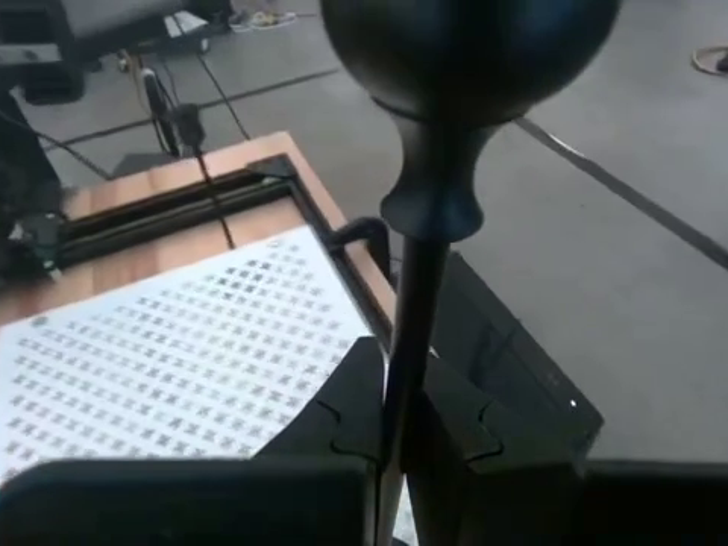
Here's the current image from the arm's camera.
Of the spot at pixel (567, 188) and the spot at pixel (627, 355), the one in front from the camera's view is the spot at pixel (627, 355).
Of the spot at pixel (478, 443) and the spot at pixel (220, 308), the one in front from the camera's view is the spot at pixel (478, 443).
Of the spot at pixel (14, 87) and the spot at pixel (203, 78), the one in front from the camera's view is the spot at pixel (14, 87).
